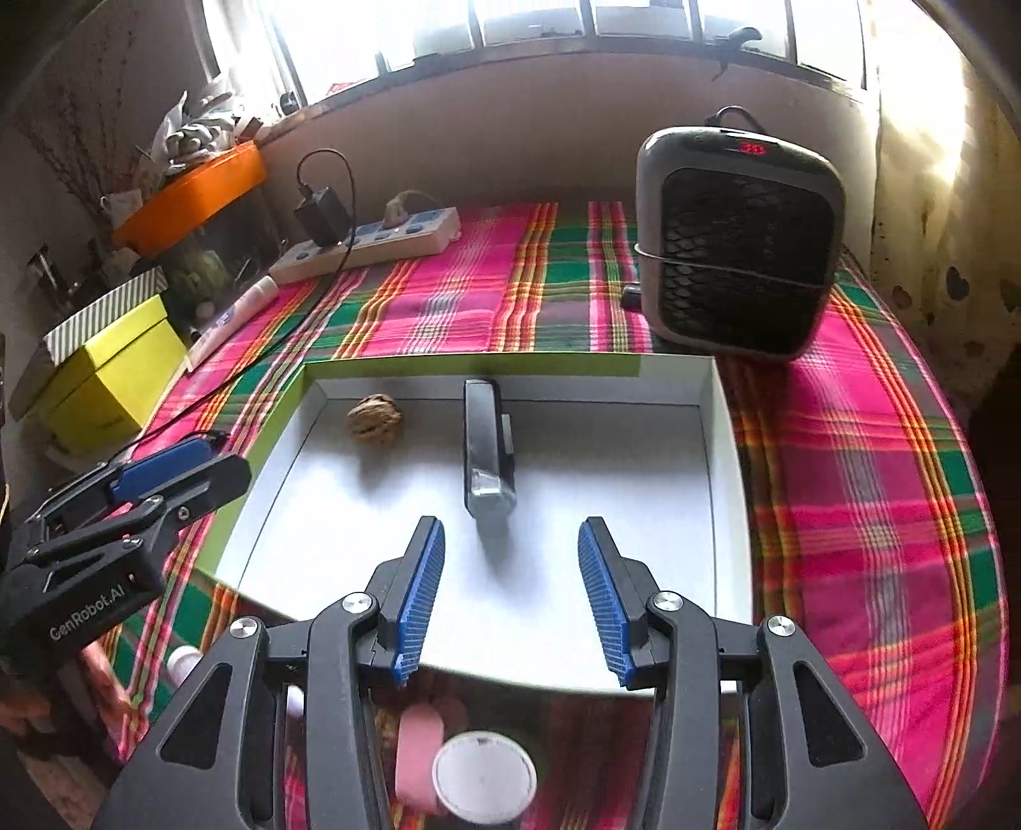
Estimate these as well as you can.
(1) If the shallow box lid and the walnut were packed into a tray keeping their left-to-right order from the photo, which end would the walnut go in, left or right?
Solution: Left.
(2) Is this statement true or false: the black oblong gadget is not to the left of the shallow box lid?
Solution: False.
